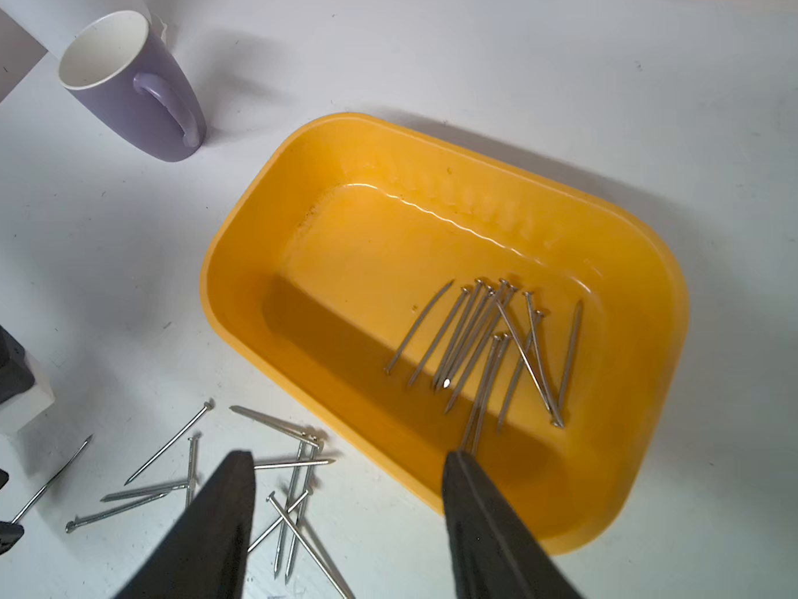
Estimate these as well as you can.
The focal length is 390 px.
how far left or right do the fingers have to go to be in line with the nail located at (208,405)
[centimeters]
Answer: Left: 9.8 cm.
How far forward is the nail located at (208,405), measured from the fingertips along where the gripper points? [centimeters]
Answer: About 13.5 cm.
